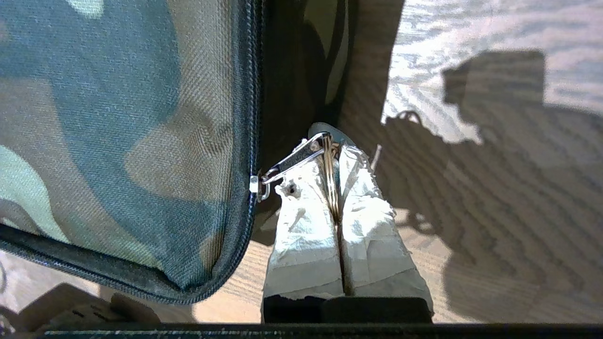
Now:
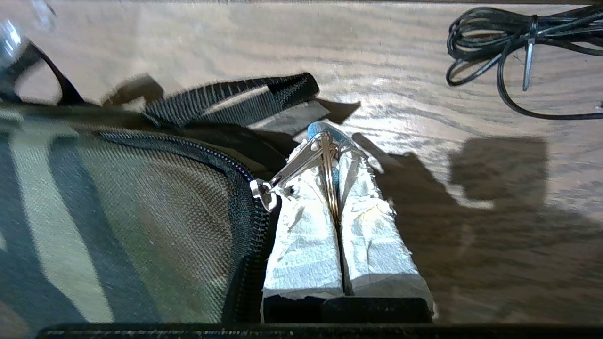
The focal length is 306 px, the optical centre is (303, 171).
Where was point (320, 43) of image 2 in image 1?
out of view
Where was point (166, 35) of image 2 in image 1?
out of view
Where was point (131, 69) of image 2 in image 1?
out of view
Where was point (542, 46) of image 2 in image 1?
out of view
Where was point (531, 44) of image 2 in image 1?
out of view
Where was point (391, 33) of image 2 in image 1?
out of view
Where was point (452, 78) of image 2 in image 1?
out of view
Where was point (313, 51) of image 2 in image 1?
out of view
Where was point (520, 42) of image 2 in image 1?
out of view
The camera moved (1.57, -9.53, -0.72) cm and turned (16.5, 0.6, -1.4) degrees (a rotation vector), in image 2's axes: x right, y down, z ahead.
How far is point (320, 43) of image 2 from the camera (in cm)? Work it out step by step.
Same point in image 1: out of view, so can't triangulate
Depth ≈ 26.0 cm
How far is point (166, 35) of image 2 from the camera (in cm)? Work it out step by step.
Same point in image 1: out of view, so can't triangulate
Depth ≈ 31.5 cm
